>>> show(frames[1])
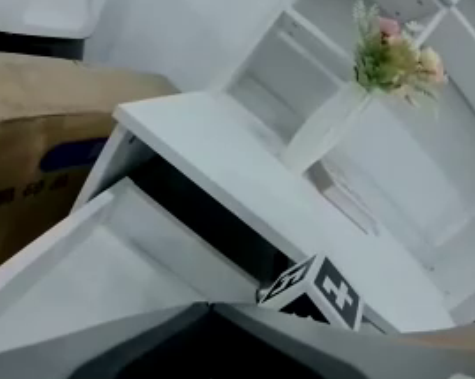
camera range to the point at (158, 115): 29.9 cm
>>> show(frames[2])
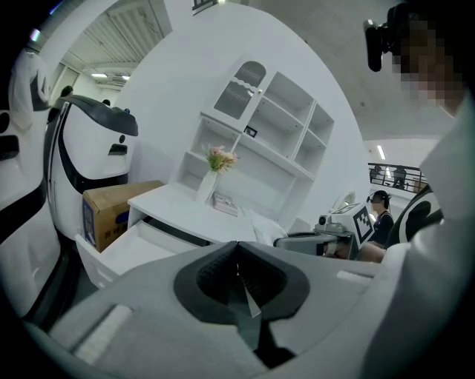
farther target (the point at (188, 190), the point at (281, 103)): the point at (281, 103)
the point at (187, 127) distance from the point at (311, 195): 147.6 cm
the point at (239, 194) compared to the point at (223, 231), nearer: the point at (223, 231)
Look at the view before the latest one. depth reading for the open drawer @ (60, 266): 28.8 cm
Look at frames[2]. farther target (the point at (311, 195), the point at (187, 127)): the point at (311, 195)
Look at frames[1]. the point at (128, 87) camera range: 52.6 cm
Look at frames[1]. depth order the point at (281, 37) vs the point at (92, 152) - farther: the point at (281, 37)
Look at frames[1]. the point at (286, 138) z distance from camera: 75.8 cm
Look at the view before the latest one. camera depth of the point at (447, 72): 70.0 cm
